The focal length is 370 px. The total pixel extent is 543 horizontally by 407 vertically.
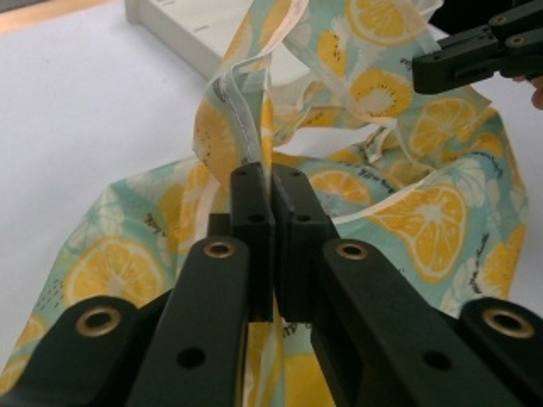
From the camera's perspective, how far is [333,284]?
72mm

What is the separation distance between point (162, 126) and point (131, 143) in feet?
0.10

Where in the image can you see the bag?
(423, 229)

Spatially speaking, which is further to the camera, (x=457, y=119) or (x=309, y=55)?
(x=457, y=119)

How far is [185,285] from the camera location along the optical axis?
6.5 centimetres

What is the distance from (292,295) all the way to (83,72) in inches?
11.99

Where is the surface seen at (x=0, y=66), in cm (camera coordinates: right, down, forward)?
(-22.5, -11.4, 28.5)

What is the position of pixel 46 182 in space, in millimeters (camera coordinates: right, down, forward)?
(-153, -14, 237)

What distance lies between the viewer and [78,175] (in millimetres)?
247

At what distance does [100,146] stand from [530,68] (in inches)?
10.61

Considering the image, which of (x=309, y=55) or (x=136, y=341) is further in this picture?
(x=309, y=55)

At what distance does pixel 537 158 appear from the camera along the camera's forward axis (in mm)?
389

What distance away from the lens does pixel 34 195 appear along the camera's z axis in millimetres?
230

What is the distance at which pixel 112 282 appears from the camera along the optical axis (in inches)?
7.33

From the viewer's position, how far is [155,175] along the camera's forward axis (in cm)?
20.3

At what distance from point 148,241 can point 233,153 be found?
9.4cm

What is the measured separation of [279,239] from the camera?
0.301 ft

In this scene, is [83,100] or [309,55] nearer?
[309,55]
